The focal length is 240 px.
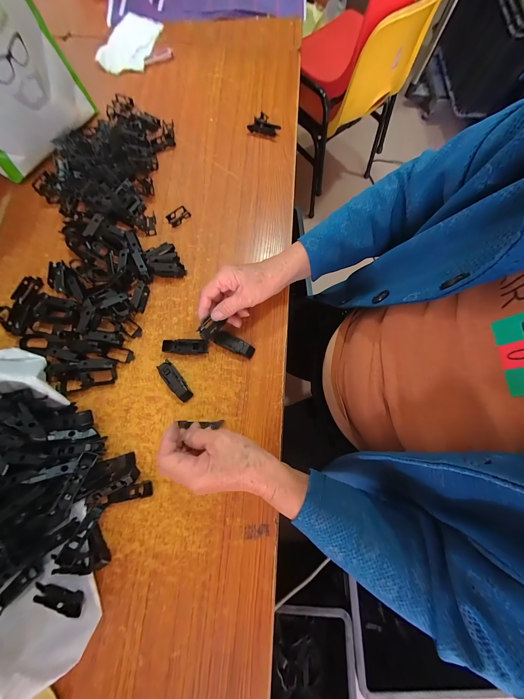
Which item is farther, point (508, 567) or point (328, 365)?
point (328, 365)

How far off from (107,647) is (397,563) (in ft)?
1.14

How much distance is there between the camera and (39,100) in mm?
365

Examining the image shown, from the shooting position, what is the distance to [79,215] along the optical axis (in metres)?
0.41

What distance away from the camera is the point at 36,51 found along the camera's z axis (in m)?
0.34

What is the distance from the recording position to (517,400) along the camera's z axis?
0.536 ft

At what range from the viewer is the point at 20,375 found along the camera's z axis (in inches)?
12.05

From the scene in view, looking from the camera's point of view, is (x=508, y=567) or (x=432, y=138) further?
(x=432, y=138)

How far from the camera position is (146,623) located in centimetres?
28.5

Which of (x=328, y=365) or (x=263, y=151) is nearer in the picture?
(x=328, y=365)

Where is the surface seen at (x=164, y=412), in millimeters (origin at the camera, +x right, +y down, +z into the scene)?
(-142, 92, 347)

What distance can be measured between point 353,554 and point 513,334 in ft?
0.77

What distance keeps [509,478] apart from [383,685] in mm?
733

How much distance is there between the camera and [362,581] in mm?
233

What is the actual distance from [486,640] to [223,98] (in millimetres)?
817

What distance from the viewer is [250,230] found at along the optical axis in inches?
16.35

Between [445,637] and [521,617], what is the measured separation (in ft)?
0.22

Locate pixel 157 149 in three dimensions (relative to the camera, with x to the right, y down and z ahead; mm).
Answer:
(-193, -371, 443)

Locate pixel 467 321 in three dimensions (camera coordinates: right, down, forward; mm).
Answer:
(171, -23, 199)

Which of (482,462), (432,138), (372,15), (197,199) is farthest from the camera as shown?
(432,138)

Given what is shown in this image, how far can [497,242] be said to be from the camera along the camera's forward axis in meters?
0.18

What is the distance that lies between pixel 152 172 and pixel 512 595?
26.77 inches

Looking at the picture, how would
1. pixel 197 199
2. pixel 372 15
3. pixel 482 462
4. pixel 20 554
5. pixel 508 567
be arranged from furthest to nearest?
pixel 372 15
pixel 197 199
pixel 20 554
pixel 508 567
pixel 482 462
